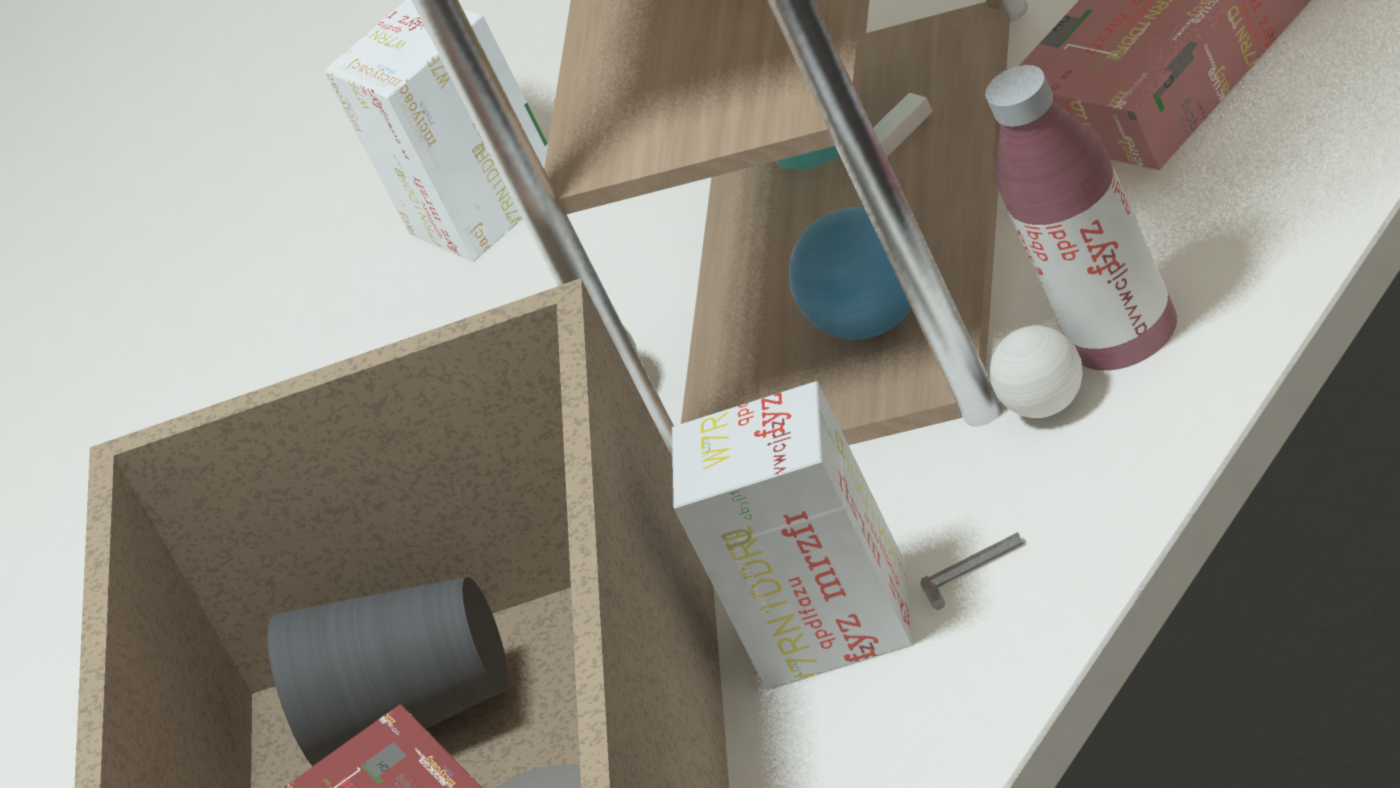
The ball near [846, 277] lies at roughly 3.14 m from the camera.
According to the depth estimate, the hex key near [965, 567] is 3.03 m from the camera.
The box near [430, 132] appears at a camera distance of 3.34 m.
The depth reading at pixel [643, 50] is 3.12 m.
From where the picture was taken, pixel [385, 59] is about 3.34 m away.
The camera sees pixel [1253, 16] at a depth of 3.25 m.
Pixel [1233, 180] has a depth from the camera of 3.19 m.
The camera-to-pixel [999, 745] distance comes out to 2.93 m.
